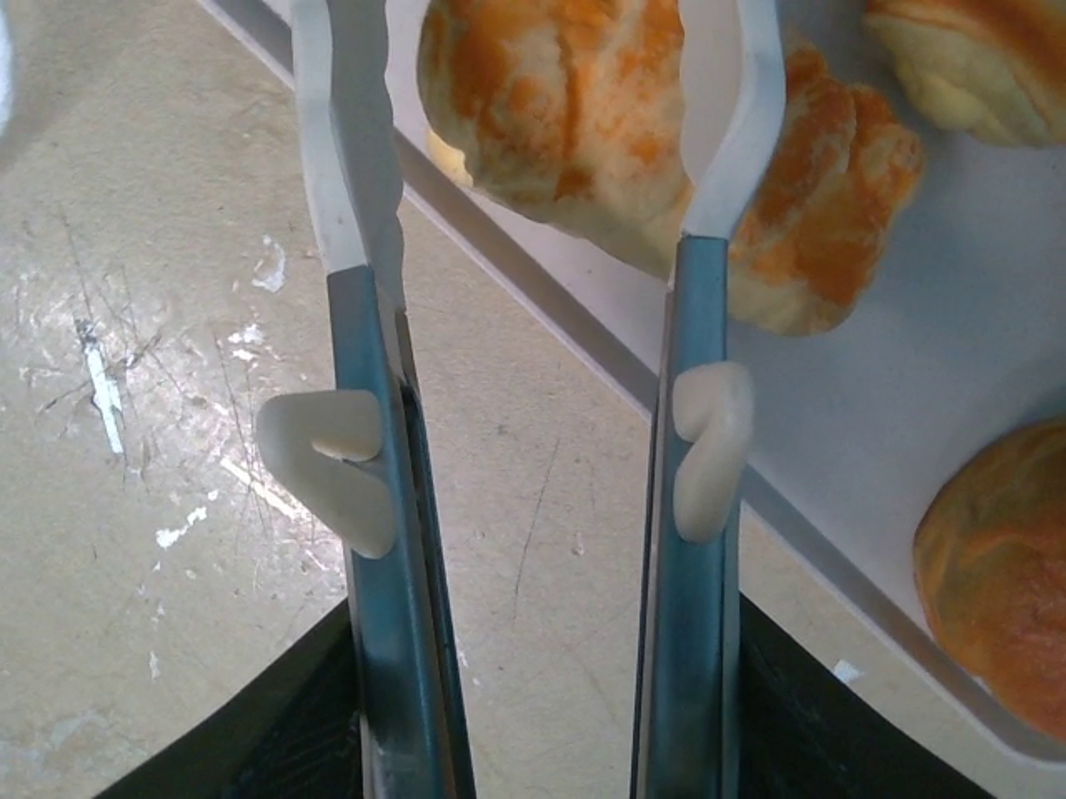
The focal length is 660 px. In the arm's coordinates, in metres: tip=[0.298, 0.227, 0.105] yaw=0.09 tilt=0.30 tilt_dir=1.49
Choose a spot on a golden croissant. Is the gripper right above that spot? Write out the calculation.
Golden croissant: at (558, 117)
Spot straight below the gripper: (528, 445)
Error right in the picture ≈ 0.005 m
Error up in the picture ≈ 0.077 m
Picture right, in the arm's axes = (cos(yaw), sin(yaw)) = (cos(0.09), sin(0.09)) = (0.996, 0.090)
Picture up, in the arm's axes = (-sin(yaw), cos(yaw)) = (-0.090, 0.996)
Move = error right · picture right + error up · picture up = 0.005 · (0.996, 0.090) + 0.077 · (-0.090, 0.996) = (-0.002, 0.077) m
Target = tip + move = (0.298, 0.227) + (-0.002, 0.077) = (0.296, 0.304) m
Length of the move = √((-0.002)² + 0.077²) = 0.077 m
Lined up (within 0.02 m)? 0.077 ≥ 0.02, so no
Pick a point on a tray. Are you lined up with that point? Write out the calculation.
Tray: at (933, 383)
Spot straight below the gripper: (528, 445)
Error right in the picture ≈ 0.117 m
Error up in the picture ≈ 0.017 m
Picture right, in the arm's axes = (cos(yaw), sin(yaw)) = (cos(0.09), sin(0.09)) = (0.996, 0.090)
Picture up, in the arm's axes = (-sin(yaw), cos(yaw)) = (-0.090, 0.996)
Move = error right · picture right + error up · picture up = 0.117 · (0.996, 0.090) + 0.017 · (-0.090, 0.996) = (0.115, 0.027) m
Target = tip + move = (0.298, 0.227) + (0.115, 0.027) = (0.413, 0.254) m
Length of the move = √(0.115² + 0.027²) = 0.118 m
Lined up (within 0.02 m)? 0.118 ≥ 0.02, so no
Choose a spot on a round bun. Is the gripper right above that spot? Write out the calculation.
Round bun: at (1000, 575)
Spot straight below the gripper: (528, 445)
Error right in the picture ≈ 0.120 m
Error up in the picture ≈ -0.029 m
Picture right, in the arm's axes = (cos(yaw), sin(yaw)) = (cos(0.09), sin(0.09)) = (0.996, 0.090)
Picture up, in the arm's axes = (-sin(yaw), cos(yaw)) = (-0.090, 0.996)
Move = error right · picture right + error up · picture up = 0.120 · (0.996, 0.090) + (-0.029) · (-0.090, 0.996) = (0.122, -0.018) m
Target = tip + move = (0.298, 0.227) + (0.122, -0.018) = (0.420, 0.209) m
Length of the move = √(0.122² + (-0.018)²) = 0.123 m
Lined up (within 0.02 m)? 0.123 ≥ 0.02, so no
